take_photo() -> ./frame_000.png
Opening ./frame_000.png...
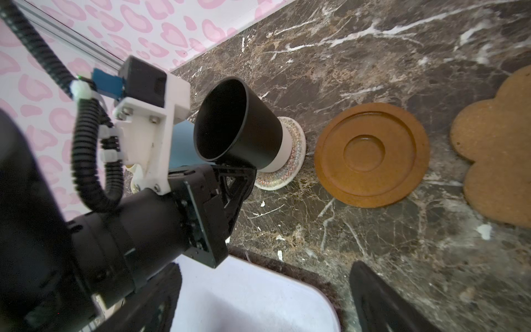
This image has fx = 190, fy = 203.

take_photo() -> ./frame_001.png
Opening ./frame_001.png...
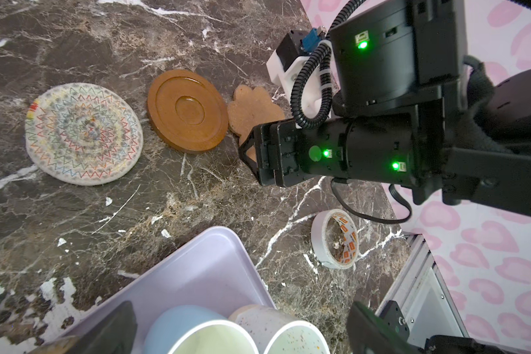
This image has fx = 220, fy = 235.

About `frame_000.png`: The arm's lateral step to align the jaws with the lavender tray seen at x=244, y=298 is 25 millimetres to the left.
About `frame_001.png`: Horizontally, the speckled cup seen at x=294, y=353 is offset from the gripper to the right.
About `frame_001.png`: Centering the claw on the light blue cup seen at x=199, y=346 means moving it 43 millimetres to the left and 170 millimetres down.
